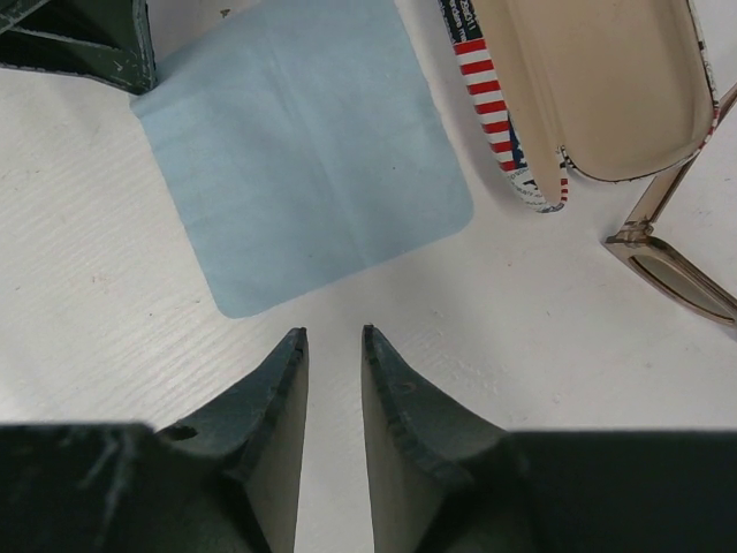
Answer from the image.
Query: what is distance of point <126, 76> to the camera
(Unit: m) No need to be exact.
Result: 0.21 metres
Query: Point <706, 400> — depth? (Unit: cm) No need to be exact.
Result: 26 centimetres
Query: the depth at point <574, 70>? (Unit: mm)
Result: 239 millimetres
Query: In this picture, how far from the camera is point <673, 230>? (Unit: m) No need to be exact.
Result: 0.25 metres
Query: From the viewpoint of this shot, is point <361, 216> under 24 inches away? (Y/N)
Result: Y
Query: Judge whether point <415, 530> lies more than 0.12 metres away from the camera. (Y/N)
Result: N
